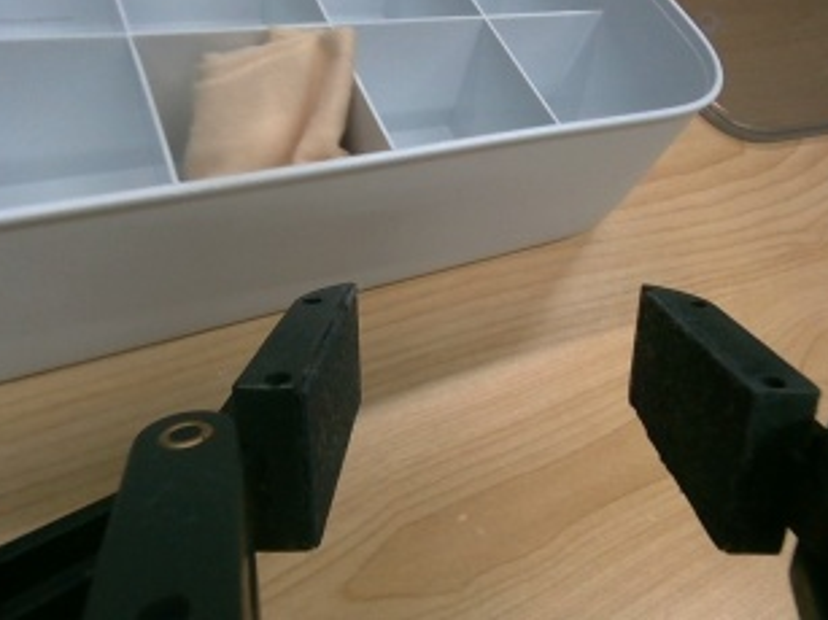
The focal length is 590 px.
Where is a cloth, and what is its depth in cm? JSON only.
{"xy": [268, 98], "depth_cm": 17.9}
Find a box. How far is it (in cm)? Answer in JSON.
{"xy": [276, 243], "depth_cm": 15.5}
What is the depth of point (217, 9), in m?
0.254
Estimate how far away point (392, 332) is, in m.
0.207
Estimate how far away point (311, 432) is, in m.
0.073
